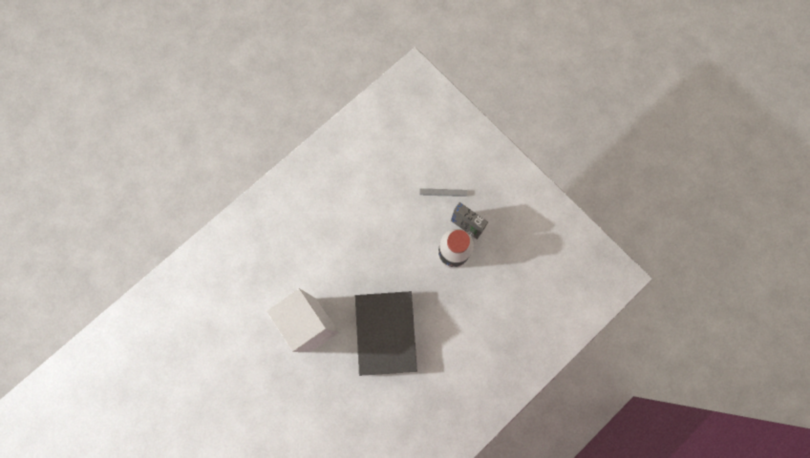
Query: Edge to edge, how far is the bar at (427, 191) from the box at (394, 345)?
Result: 150 millimeters
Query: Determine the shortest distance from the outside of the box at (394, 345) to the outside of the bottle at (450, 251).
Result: 63 millimeters
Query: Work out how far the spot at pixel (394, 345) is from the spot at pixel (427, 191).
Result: 236 millimeters
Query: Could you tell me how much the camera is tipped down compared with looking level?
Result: 78°
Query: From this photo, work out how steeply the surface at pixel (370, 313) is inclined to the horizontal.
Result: 0°
